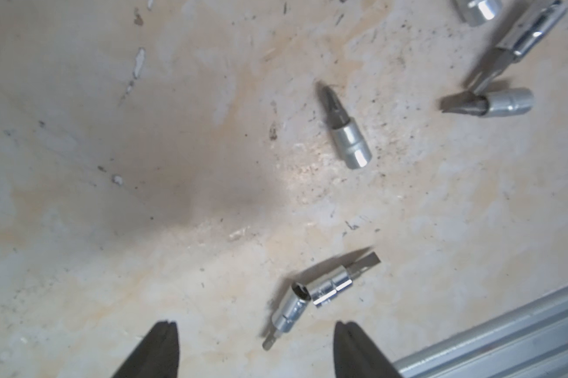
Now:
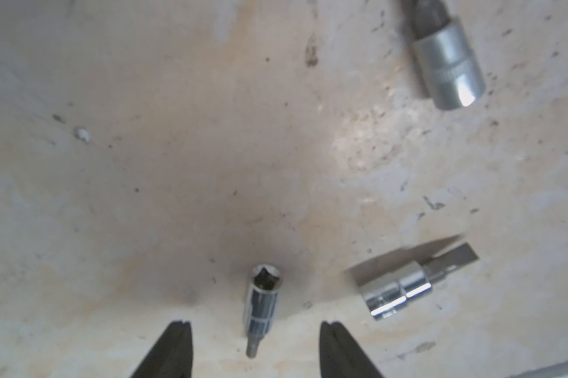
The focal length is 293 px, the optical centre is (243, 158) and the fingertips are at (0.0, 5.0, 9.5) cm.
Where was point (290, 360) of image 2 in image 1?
[258, 349]
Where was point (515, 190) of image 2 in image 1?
[400, 216]
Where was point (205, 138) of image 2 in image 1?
[203, 183]
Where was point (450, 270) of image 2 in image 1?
[363, 270]
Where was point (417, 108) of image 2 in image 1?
[337, 166]
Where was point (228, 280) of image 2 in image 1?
[213, 284]
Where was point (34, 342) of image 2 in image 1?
[48, 345]
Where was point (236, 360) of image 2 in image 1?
[216, 352]
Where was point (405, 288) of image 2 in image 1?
[335, 284]
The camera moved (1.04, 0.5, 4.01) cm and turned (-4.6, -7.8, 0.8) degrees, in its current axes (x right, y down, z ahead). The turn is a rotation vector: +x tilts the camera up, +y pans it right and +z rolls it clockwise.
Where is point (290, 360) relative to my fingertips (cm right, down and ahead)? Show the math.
In image 1: (258, 349)
Lens distortion: small
Without the rotation = (258, 349) rotated by (4.6, 7.8, -0.8) degrees = (299, 319)
Shift in y = 319 - 360 = -41 px
Pixels from centre = 319 - 158 = 161 px
Depth = (focal length · move down - pixels from centre · move ahead) / shift = (293 · 0.5 - 161 · 4.01) / (-41) = (146.5 - 645.61) / (-41) = -499.11 / (-41) = 12.2 cm
Right of the camera ≈ 2.0 cm
Down from the camera ≈ 7.9 cm
From the fingertips = (right, down, depth) - fingertips = (2.0, 7.9, 12.2) - (0.0, 5.0, 9.5) = (2.0, 2.9, 2.7) cm
Between the fingers? no
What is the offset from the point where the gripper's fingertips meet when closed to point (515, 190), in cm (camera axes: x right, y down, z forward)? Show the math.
In image 1: (400, 216)
Lens distortion: small
Without the rotation = (400, 216) rotated by (4.6, 7.8, -0.8) degrees = (454, 193)
Shift in x = 454 - 515 = -61 px
Pixels from centre = 454 - 243 = 211 px
Depth = (focal length · move right - pixels from centre · move ahead) / shift = (293 · 1.04 - 211 · 4.01) / (-61) = (304.72 - 846.11) / (-61) = -541.39 / (-61) = 8.9 cm
Right of the camera = (x - centre x) · depth / focal length = (515 - 243) · 8.9 / 293 = 8.3 cm
Down from the camera = (y - centre y) · depth / focal length = (190 - 158) · 8.9 / 293 = 1.0 cm
From the fingertips = (right, down, depth) - fingertips = (8.3, 1.0, 8.9) - (0.0, 5.0, 9.5) = (8.3, -4.0, -0.6) cm
Between the fingers? no
